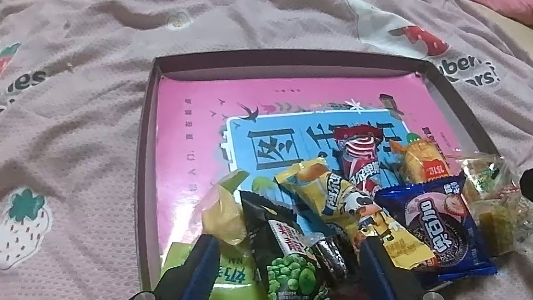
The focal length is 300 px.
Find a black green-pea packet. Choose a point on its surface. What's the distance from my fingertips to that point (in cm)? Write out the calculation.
Where the fingertips would meet: at (292, 241), depth ≈ 13.1 cm
Black green-pea packet: at (291, 279), depth ≈ 12.5 cm
Forward = object depth - fingertip depth = 12.5 - 13.1 = -0.6 cm
Right of the fingertips ≈ 0.0 cm
Down from the fingertips ≈ 1.6 cm
Straight-line distance = √(forward² + right² + down²) = √((-0.6)² + 0.0² + 1.6²) = 1.7 cm
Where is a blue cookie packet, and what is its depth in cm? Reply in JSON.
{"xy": [432, 211], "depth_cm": 16.5}
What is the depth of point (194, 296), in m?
0.09
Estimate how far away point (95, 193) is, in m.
0.18
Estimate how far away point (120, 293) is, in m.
0.14
